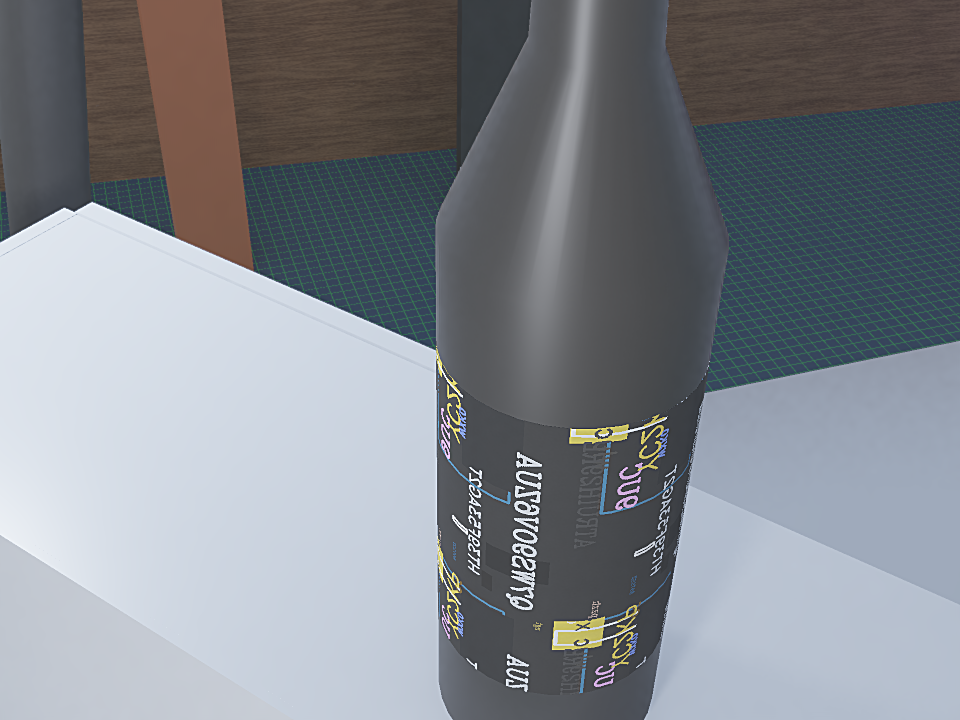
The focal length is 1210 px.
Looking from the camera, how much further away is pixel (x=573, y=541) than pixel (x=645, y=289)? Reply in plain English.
About 4.7 cm further away.
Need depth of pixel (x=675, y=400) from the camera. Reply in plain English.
It's 31.3 cm away.
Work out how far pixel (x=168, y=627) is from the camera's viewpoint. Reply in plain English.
44.3 cm, roughly.
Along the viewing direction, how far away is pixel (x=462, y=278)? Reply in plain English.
29.7 cm.
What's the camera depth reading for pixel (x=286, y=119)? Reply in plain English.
345.3 cm or so.
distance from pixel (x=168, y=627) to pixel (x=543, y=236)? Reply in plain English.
Close to 24.2 cm.
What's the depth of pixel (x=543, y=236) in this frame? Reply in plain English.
28.2 cm.
